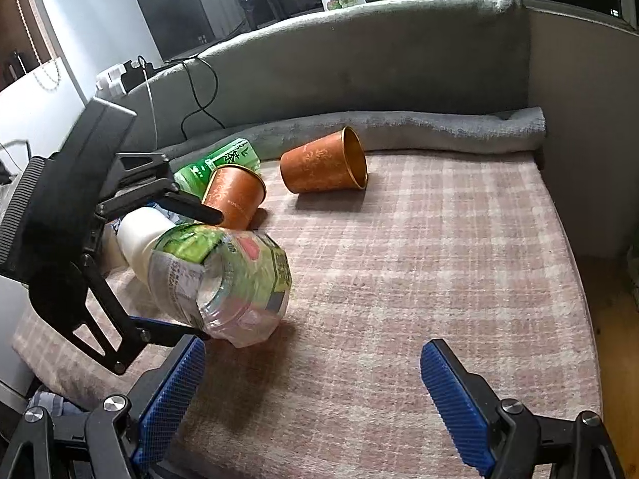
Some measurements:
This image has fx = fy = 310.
- How wide does the green-labelled plastic bottle located at (228, 282) measure, in centimeters? Tell me briefly.
- Around 6.8 centimeters, I'd say.
- I want to know how far the pink checked cloth located at (435, 262) is from the rolled grey towel located at (410, 133). Report lengths in centimeters. Tell me briefly.
- About 19.1 centimeters.
- Which is further off, the green-labelled plastic bottle located at (228, 282) or the rolled grey towel located at (410, 133)? Tell me briefly.
- I think the rolled grey towel.
